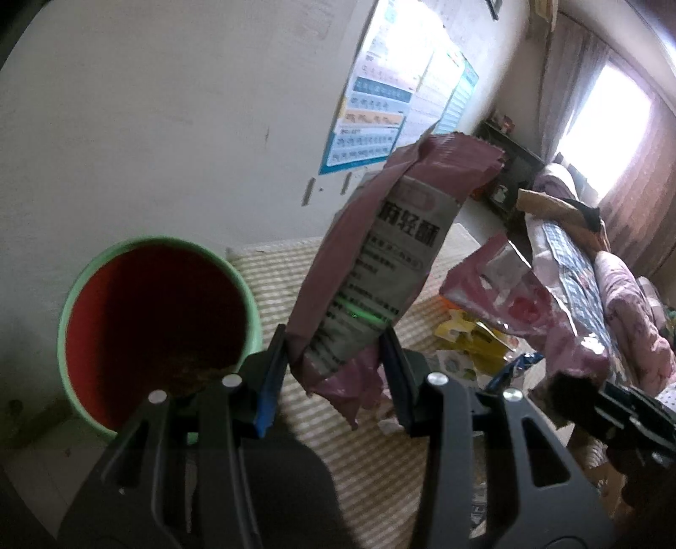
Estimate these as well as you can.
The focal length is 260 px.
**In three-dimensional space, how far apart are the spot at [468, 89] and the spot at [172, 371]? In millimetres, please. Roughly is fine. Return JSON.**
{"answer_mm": 1707}

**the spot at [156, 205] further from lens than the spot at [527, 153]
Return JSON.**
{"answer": false}

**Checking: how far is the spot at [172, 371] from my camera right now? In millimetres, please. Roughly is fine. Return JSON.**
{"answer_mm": 314}

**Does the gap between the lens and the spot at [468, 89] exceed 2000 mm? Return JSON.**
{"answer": false}

